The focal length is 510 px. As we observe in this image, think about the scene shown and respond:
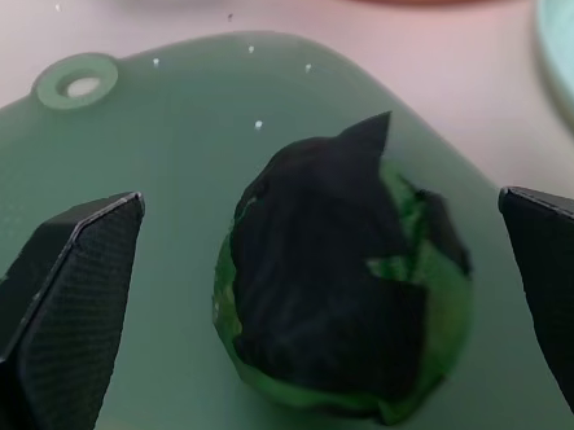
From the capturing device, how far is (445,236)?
107 mm

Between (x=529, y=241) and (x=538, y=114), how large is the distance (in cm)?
11.8

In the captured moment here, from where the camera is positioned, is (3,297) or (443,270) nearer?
(3,297)

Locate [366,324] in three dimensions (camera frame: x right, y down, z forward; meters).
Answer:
(0.014, 0.020, 0.094)

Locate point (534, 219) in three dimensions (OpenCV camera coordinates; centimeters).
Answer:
(4.2, 0.1, 8.9)

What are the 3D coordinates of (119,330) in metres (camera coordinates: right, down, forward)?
(-0.029, 0.020, 0.088)

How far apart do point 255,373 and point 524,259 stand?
0.053 metres

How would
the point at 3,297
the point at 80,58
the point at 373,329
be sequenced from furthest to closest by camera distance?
the point at 80,58
the point at 373,329
the point at 3,297

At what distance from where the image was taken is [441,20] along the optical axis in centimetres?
22.3

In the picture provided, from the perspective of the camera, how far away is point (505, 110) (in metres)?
0.191

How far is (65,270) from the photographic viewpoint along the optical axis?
0.217 feet

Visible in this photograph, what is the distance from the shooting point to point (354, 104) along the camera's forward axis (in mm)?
192

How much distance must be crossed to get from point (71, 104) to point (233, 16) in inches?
3.41

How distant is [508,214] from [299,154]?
0.045 m

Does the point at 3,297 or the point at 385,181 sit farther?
the point at 385,181

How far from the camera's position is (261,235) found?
0.348ft

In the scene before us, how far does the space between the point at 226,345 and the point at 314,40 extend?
15.8cm

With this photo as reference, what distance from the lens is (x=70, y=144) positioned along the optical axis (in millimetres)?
184

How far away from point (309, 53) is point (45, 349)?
0.581ft

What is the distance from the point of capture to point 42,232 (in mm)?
73

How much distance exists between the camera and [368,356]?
0.308 feet

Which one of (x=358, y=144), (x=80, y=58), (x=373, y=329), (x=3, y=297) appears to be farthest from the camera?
(x=80, y=58)

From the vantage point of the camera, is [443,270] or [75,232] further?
[443,270]
